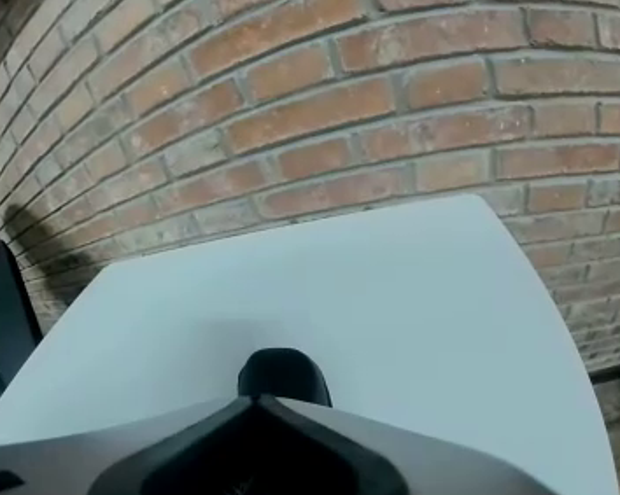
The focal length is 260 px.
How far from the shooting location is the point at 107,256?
54.9cm

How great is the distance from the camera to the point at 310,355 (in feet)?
0.819

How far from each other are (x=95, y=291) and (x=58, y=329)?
11.9cm

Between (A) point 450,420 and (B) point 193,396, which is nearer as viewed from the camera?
(A) point 450,420

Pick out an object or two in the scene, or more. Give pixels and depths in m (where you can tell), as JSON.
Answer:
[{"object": "case", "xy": [284, 373]}, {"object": "brick wall", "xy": [428, 49], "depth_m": 0.280}]

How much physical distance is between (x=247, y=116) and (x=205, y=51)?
106mm

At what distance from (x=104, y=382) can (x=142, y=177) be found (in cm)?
35.1

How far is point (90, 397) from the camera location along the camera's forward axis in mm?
244

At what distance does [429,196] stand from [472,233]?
0.319 ft

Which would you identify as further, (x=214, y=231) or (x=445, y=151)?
(x=214, y=231)

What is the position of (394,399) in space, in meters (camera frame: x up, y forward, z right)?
(-0.121, 0.196, 0.073)

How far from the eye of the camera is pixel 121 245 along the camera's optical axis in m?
0.520

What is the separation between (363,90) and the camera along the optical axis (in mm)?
318

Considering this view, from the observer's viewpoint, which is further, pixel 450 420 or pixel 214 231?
pixel 214 231

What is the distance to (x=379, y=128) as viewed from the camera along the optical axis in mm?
344

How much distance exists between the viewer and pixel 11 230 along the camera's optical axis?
1.779 feet

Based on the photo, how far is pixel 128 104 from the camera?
335mm

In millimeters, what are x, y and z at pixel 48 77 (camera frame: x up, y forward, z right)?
(328, 294, -449)
